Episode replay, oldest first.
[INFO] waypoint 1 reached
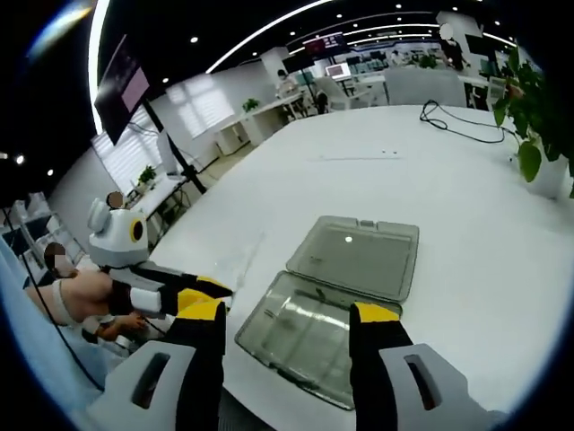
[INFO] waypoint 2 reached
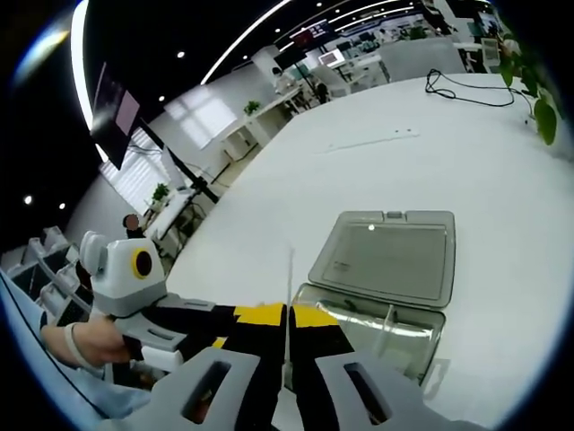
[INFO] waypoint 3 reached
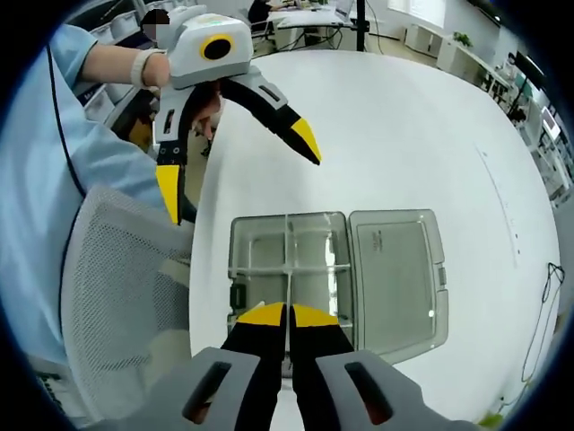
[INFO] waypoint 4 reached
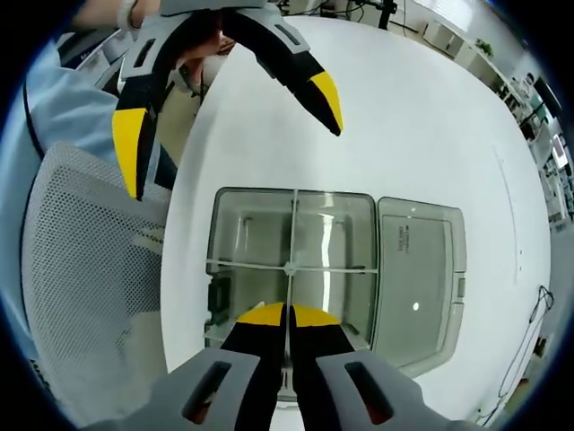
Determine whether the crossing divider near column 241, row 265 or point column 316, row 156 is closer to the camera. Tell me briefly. The crossing divider near column 241, row 265 is nearer.
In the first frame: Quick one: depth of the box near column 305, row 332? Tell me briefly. The camera is 8.3 inches from the box near column 305, row 332.
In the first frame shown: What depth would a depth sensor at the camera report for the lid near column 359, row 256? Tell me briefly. The lid near column 359, row 256 sits about 9.3 inches away.
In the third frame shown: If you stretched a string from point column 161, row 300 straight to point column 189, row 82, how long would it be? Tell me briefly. Straight line: 10.7 inches.
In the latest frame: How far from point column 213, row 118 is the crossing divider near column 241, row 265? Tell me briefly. It comes to 7.3 inches.
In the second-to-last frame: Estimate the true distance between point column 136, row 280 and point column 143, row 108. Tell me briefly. Best guess: 73.6 inches.
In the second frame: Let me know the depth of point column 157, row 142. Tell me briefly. It's roughly 28.1 inches from the lens.
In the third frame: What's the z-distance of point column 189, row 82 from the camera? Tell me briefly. Roughly 4.7 inches.
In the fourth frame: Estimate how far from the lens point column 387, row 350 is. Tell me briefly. Around 4.5 inches.
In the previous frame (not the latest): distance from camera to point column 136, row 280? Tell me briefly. Around 7.2 inches.
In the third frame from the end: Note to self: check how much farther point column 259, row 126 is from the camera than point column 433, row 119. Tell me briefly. Roughly 121.5 inches farther from the camera.
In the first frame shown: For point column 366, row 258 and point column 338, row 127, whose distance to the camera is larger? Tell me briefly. point column 338, row 127
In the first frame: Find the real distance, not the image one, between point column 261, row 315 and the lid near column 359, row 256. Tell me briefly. 5.9 inches
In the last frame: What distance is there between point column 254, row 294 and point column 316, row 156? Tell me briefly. About 5.7 inches, straight-line.
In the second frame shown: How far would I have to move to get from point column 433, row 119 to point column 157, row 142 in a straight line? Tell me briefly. About 42.7 inches apart.
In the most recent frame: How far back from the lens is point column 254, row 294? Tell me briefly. Approximately 6.1 inches.
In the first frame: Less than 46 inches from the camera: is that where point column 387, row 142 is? Yes
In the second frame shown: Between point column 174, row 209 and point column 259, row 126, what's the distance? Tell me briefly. The distance is about 125.3 inches.
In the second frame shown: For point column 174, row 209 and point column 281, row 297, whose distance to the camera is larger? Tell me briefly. I think point column 174, row 209.
